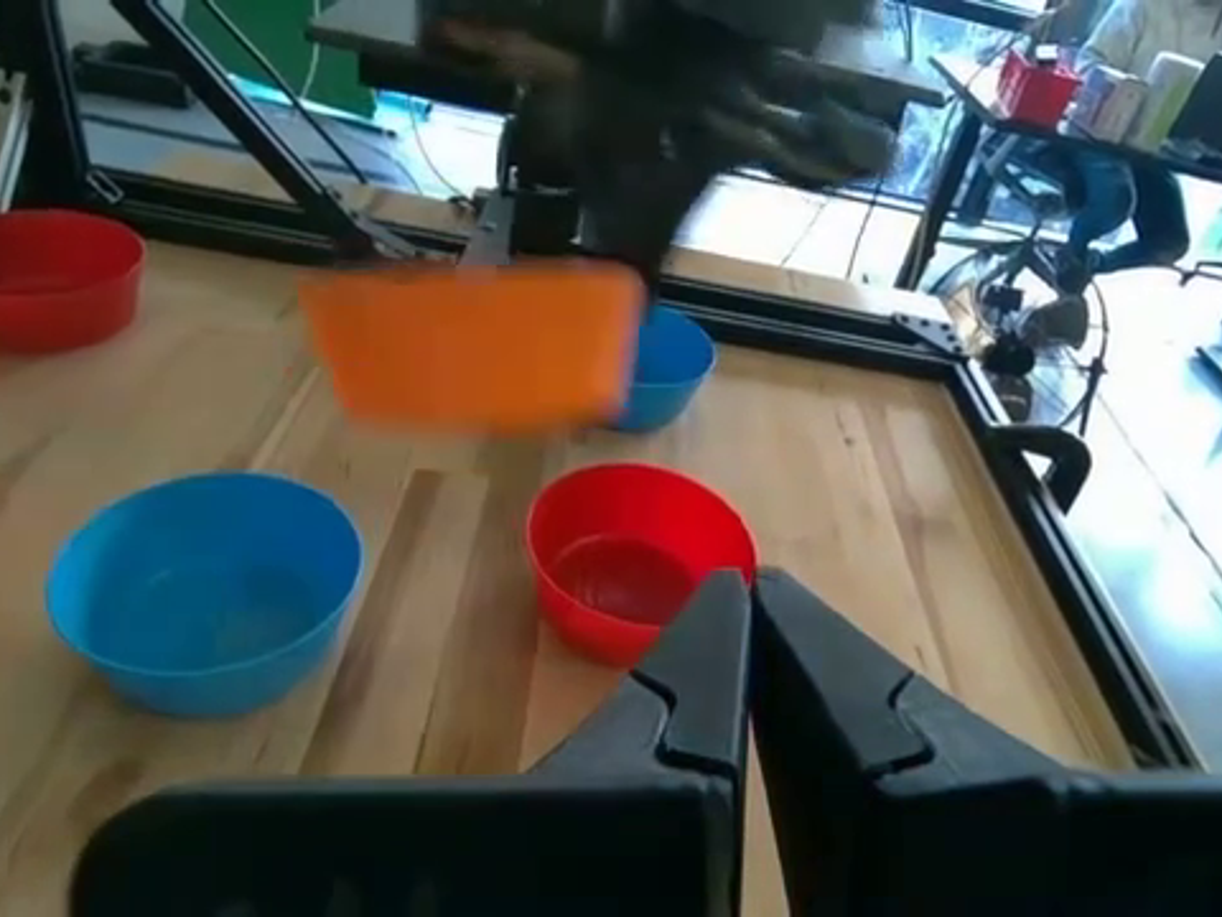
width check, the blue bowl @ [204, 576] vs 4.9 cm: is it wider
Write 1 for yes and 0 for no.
1
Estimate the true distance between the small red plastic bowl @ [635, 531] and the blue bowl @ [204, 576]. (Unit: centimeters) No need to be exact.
It comes to 22 cm.
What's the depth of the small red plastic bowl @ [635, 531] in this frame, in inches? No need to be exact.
The depth is 19 in.
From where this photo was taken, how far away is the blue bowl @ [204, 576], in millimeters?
I'd estimate 399 mm.
